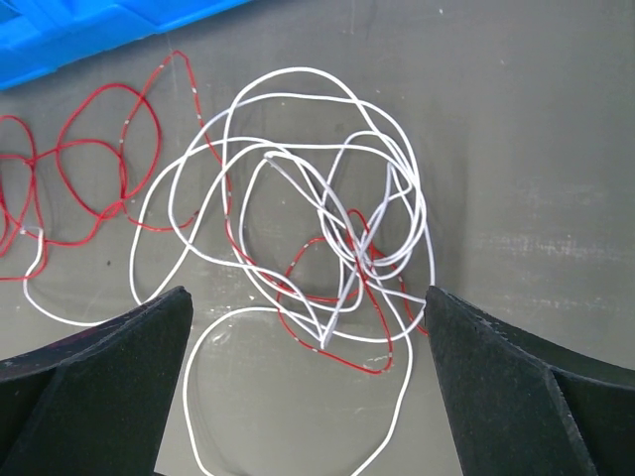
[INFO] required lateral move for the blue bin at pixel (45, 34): left
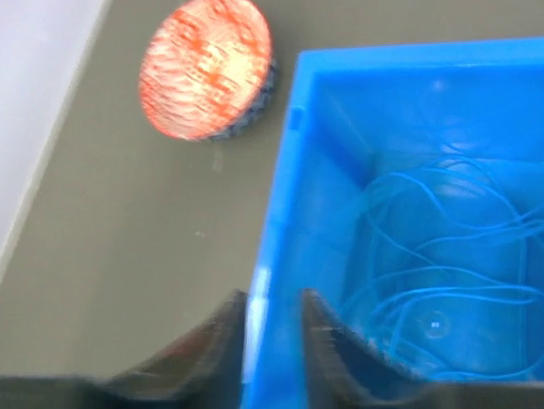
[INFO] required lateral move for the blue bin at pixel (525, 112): right
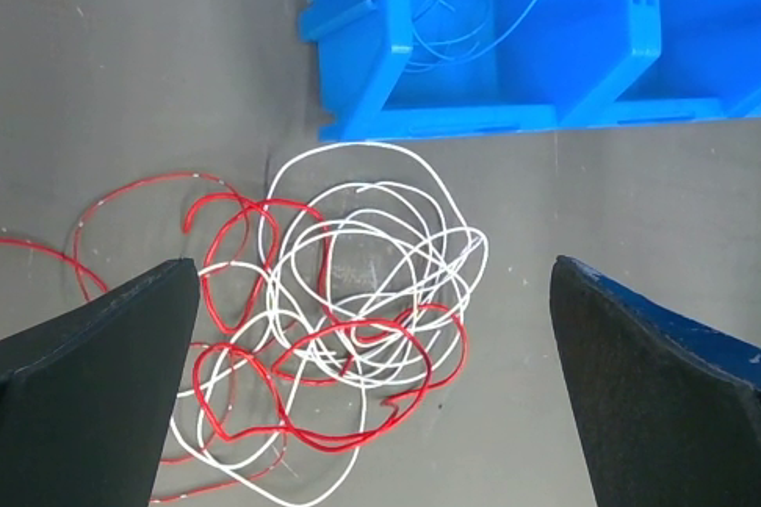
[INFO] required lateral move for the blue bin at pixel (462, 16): right
